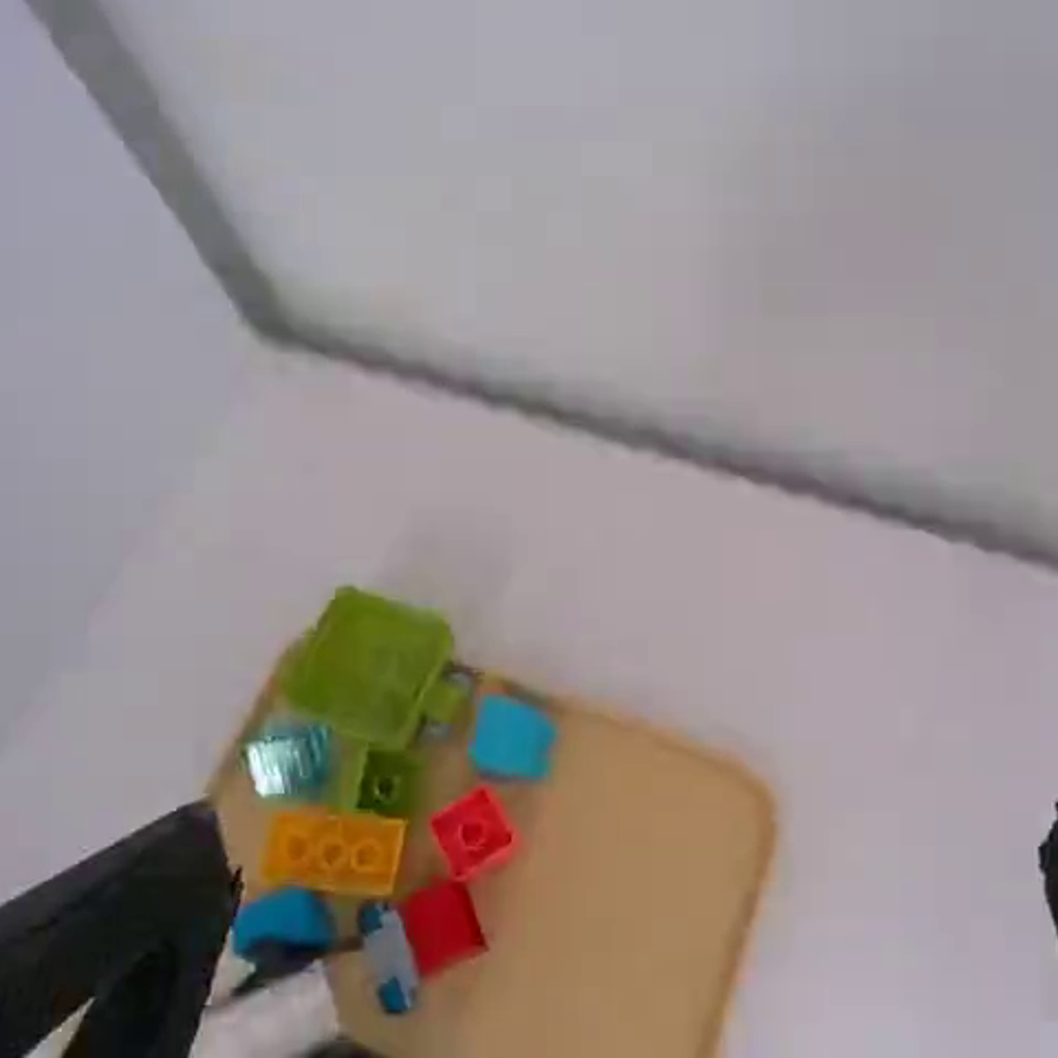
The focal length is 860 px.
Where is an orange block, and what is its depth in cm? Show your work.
Pixel: (316, 849)
Edges: (267, 842), (398, 859)
Apparent size = sqrt((398 - 267)^2 + (859 - 842)^2) = 132 px
Physical size ≈ 6.2 cm
Distance = focal length * physical size / apparent size = 860 * 6.2 / 132 = 40.4 cm
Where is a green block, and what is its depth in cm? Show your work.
Pixel: (375, 655)
Edges: (339, 728), (394, 602)
Apparent size = sqrt((394 - 339)^2 + (728 - 602)^2) = 137 px
Physical size ≈ 6.5 cm
Distance = focal length * physical size / apparent size = 860 * 6.5 / 137 = 40.8 cm
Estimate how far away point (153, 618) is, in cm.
48.7
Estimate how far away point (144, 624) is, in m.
0.486
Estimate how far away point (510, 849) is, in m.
0.399
